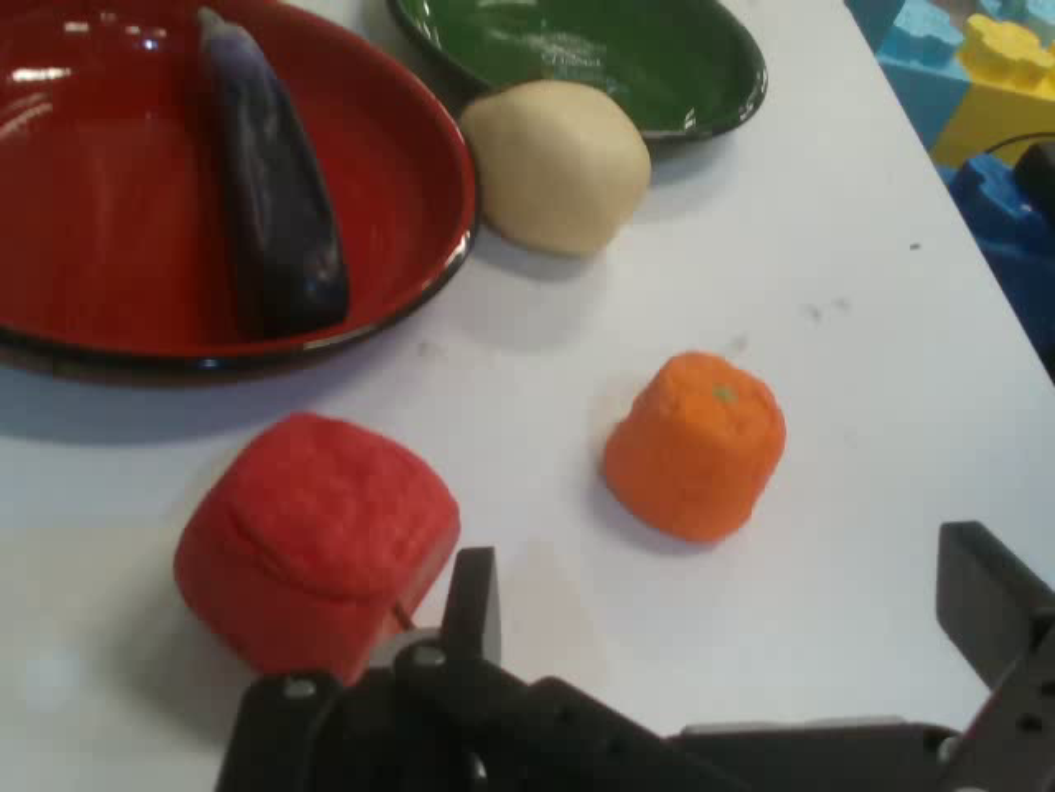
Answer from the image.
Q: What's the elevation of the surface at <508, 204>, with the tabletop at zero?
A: 2.4 centimetres
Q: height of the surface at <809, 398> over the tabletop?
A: 0.0 centimetres
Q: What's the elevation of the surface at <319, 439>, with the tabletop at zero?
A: 6.0 centimetres
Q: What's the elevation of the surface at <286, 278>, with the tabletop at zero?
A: 3.8 centimetres
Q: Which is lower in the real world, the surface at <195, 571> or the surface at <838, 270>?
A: the surface at <838, 270>
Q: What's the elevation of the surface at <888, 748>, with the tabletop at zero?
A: 19.7 centimetres
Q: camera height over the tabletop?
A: 28.7 centimetres
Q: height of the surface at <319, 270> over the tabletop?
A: 4.1 centimetres
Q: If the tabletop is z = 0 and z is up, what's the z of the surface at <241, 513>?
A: 6.1 centimetres
